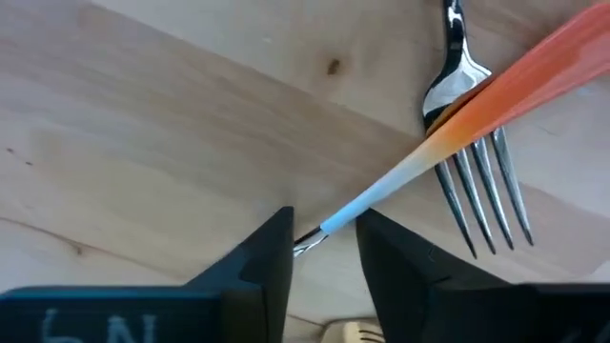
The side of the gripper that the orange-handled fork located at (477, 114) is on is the right.
